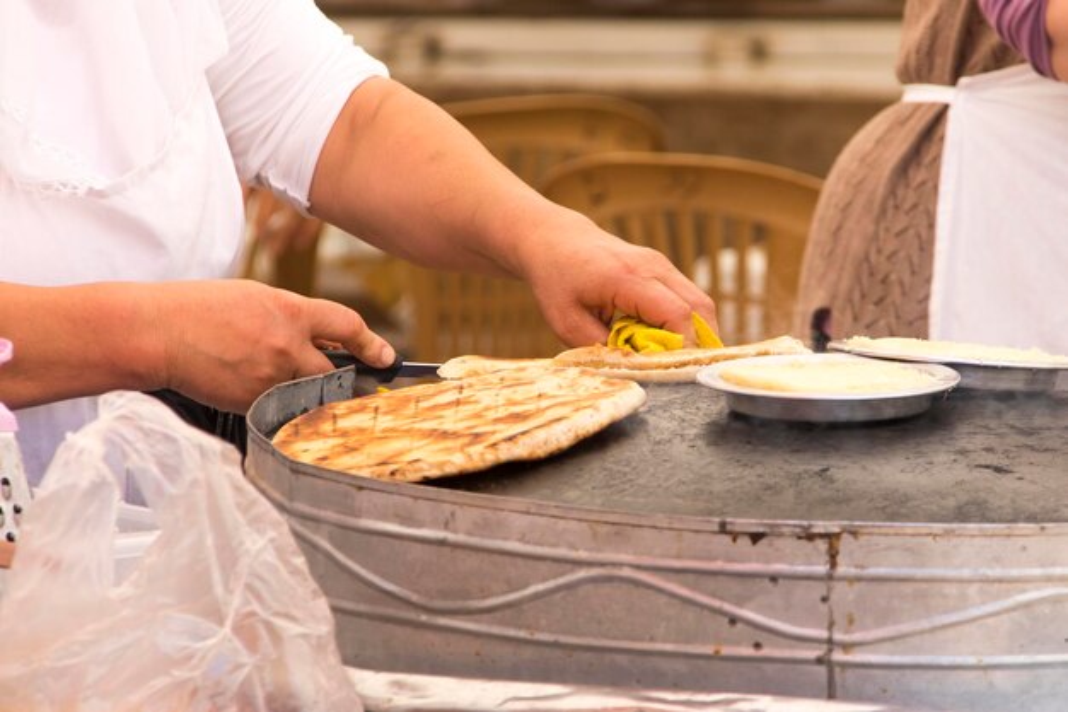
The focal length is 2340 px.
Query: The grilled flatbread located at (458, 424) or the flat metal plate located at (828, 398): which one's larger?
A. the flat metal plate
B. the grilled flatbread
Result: B
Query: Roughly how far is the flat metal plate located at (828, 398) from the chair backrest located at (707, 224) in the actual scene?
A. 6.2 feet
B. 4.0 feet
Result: A
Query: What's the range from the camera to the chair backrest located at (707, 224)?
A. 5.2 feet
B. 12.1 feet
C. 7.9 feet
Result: B
